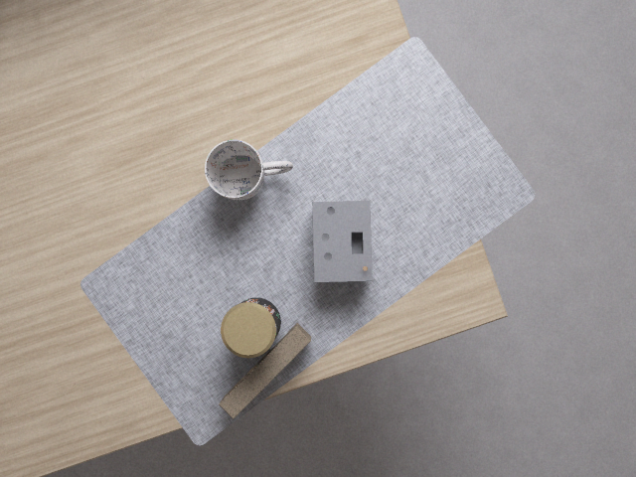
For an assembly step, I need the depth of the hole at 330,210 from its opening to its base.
5mm
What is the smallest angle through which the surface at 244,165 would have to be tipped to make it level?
0 degrees
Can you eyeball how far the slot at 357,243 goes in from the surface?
27mm
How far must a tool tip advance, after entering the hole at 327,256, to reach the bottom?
5mm
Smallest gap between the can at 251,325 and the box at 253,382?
6mm
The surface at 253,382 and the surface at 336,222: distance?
227mm
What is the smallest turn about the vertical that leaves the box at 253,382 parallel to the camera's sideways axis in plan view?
45 degrees
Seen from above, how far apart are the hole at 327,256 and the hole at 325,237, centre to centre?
24mm
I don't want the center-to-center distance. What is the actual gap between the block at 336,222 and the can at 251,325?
62mm
